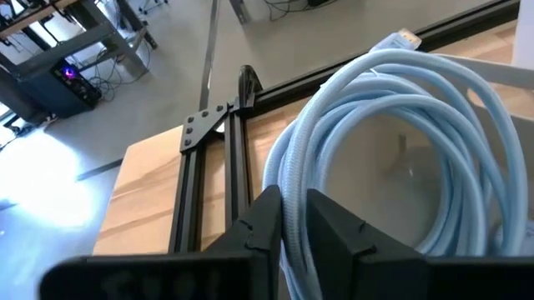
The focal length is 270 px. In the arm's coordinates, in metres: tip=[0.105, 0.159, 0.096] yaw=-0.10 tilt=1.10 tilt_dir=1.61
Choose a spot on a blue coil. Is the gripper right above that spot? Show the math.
Blue coil: pixel (293, 187)
Where the gripper would land: (294, 199)
Gap right in the image ≈ 0.001 m
Gap up in the image ≈ 0.001 m
Image right, in the arm's axes = (cos(yaw), sin(yaw)) = (cos(-0.10), sin(-0.10)) = (0.995, -0.100)
Image up, in the arm's axes = (-sin(yaw), cos(yaw)) = (0.100, 0.995)
Move = gap right × image right + gap up × image up = 0.001 × (0.995, -0.100) + 0.001 × (0.100, 0.995) = (0.001, 0.001) m
Goal = tip + move = (0.105, 0.159) + (0.001, 0.001) = (0.106, 0.160) m
Length of the move = √(0.001² + 0.001²) = 0.001 m
Lined up (within 0.02 m)? 0.001 < 0.02, so yes
